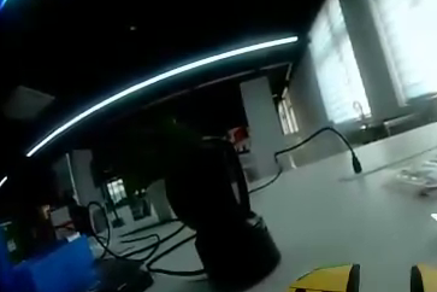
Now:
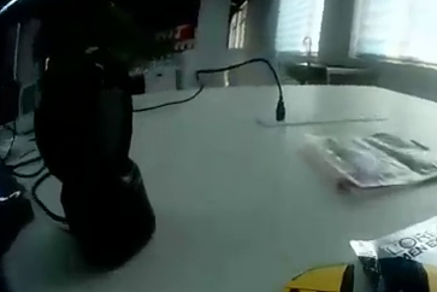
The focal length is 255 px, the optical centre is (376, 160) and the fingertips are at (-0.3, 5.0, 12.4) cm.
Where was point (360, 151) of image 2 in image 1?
[430, 168]
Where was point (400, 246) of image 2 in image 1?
out of view
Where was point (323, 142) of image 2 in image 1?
[398, 173]
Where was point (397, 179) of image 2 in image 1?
out of view
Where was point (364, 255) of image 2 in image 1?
out of view
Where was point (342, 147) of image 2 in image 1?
[415, 171]
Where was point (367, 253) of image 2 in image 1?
out of view
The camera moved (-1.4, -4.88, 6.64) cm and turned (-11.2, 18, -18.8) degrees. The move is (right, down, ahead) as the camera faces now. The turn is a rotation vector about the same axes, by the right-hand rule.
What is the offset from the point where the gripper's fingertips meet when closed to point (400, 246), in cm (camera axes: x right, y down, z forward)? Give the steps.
Same point in image 1: out of view, so can't triangulate
Depth ≈ 16.9 cm
Right of the camera ≈ 1.6 cm
Down from the camera ≈ 5.9 cm
Offset = (right, down, depth) - fingertips = (1.6, 5.9, 16.9) - (-0.3, 5.0, 12.4) = (1.9, 0.9, 4.5) cm
Between the fingers? no
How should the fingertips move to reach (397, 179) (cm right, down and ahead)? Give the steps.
Same point in image 1: out of view, so can't triangulate
Depth ≈ 27.6 cm
Right of the camera = (x - centre x) × depth / focal length = (397 - 376) × 27.6 / 255 = 2.3 cm
Down from the camera = (y - centre y) × depth / focal length = (179 - 160) × 27.6 / 255 = 2.1 cm
Offset = (right, down, depth) - fingertips = (2.3, 2.1, 27.6) - (-0.3, 5.0, 12.4) = (2.6, -2.9, 15.2) cm
Between the fingers? no
